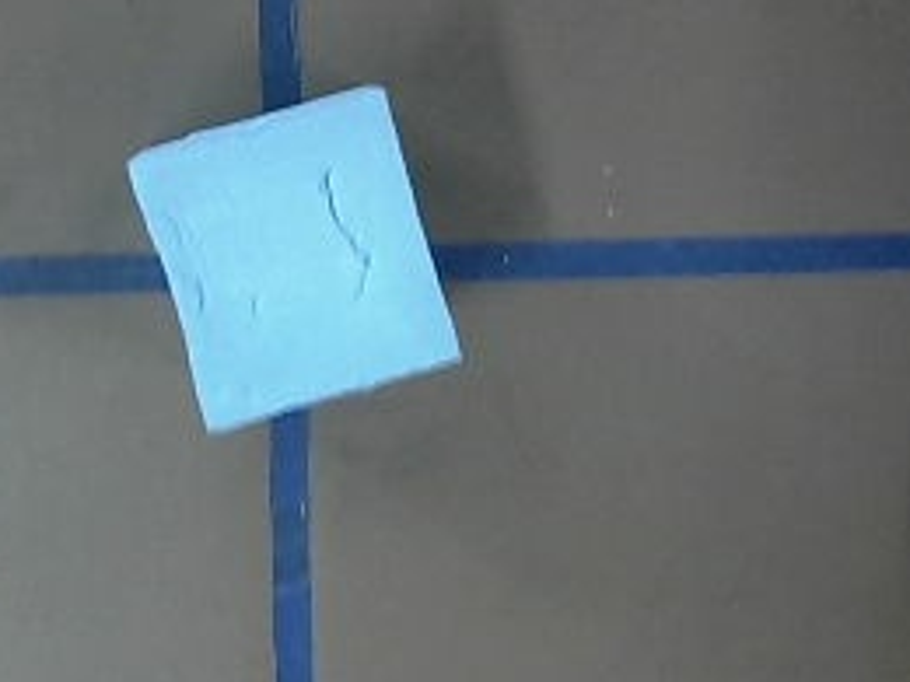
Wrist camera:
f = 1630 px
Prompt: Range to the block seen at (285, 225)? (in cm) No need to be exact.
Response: 35 cm

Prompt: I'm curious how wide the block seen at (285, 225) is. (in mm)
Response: 55 mm

